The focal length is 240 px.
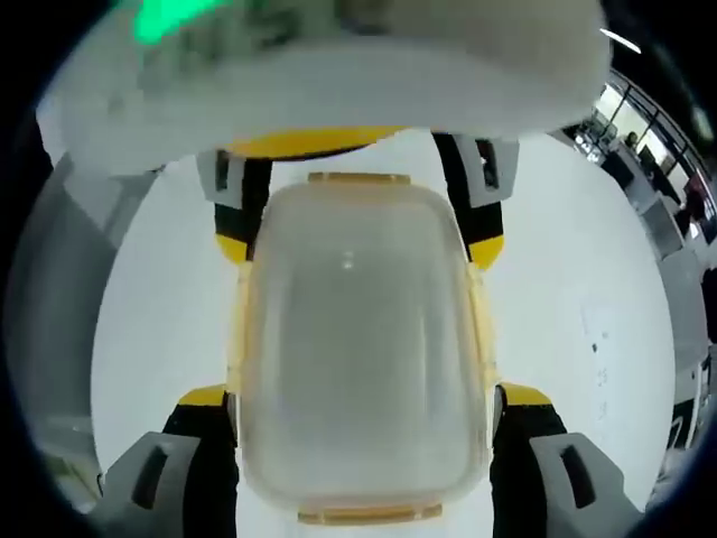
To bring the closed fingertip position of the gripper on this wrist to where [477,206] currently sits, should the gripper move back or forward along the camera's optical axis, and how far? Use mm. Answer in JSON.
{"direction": "back", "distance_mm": 39}

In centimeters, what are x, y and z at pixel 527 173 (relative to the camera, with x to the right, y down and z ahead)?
(26.3, -16.4, 28.6)

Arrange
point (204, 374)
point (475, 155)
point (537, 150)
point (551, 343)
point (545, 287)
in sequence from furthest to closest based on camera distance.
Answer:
point (537, 150) > point (545, 287) > point (551, 343) > point (204, 374) > point (475, 155)

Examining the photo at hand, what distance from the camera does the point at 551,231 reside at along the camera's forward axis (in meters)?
0.238

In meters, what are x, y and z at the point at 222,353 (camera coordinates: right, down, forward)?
(-0.112, 0.062, 0.158)

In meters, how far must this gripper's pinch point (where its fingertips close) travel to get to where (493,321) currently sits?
0.118

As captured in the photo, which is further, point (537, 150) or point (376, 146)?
point (537, 150)

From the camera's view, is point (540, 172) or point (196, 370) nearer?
point (196, 370)

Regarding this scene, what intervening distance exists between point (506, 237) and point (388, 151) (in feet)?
0.570

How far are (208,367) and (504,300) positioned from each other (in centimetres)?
26.4

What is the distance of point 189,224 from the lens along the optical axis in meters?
0.206

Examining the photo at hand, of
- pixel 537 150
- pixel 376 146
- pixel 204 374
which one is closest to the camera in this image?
pixel 204 374

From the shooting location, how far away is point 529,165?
0.983ft

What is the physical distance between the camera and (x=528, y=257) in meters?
0.215

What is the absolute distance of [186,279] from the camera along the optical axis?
0.593 feet

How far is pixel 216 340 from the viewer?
0.162m

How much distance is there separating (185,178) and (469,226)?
34.1 centimetres

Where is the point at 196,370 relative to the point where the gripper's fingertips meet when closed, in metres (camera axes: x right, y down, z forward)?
(-0.148, 0.023, 0.021)

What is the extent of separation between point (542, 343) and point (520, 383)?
49 mm

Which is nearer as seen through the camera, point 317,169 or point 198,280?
point 198,280

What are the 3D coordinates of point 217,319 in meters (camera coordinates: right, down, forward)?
(-0.120, 0.037, 0.169)

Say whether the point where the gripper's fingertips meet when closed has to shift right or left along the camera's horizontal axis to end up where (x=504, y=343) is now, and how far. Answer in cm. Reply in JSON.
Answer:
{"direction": "right", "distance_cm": 11.3}

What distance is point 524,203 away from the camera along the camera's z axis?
0.827 feet

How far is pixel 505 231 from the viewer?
22.7 cm

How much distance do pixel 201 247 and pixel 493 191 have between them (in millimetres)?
242

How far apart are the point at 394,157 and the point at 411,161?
21mm

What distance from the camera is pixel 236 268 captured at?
0.618 feet
